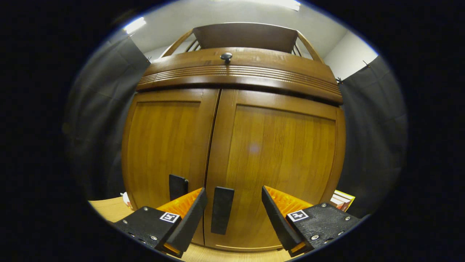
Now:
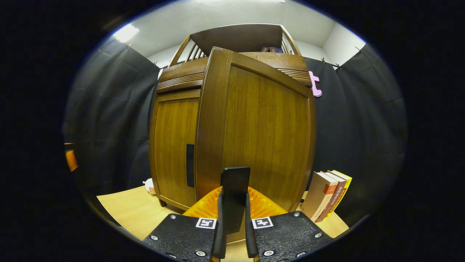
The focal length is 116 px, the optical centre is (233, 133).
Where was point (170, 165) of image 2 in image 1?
[147, 191]
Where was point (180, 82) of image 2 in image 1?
[168, 77]
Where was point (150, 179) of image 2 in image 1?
[125, 192]
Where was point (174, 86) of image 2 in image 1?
[159, 82]
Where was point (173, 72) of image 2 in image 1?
[163, 65]
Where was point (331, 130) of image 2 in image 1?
hidden
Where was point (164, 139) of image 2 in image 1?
[138, 156]
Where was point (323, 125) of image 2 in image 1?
hidden
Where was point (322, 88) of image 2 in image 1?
hidden
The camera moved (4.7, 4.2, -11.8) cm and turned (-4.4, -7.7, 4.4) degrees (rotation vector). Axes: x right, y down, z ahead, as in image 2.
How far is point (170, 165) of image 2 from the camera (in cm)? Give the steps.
Match in image 1: (147, 191)
Lens distortion: too large to triangulate
Depth ≈ 36.8 cm
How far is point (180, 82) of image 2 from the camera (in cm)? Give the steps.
Match in image 1: (168, 77)
Lens distortion: too large to triangulate
Depth ≈ 37.1 cm
